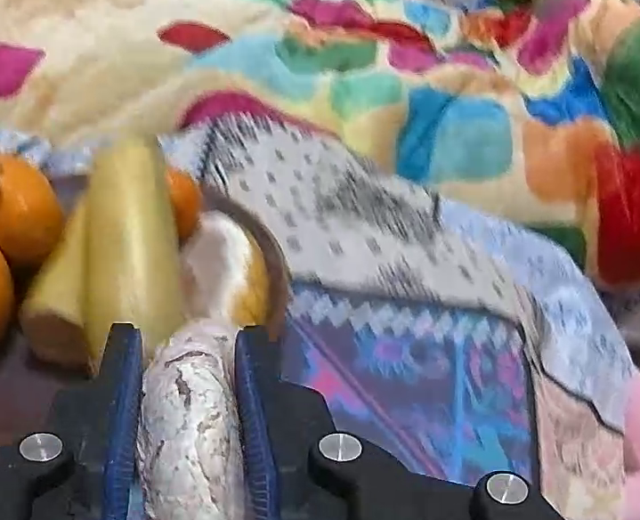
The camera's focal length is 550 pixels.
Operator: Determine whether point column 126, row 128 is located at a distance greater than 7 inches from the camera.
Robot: Yes
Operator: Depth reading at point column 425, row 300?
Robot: 11 inches
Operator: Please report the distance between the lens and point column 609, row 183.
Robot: 19 inches
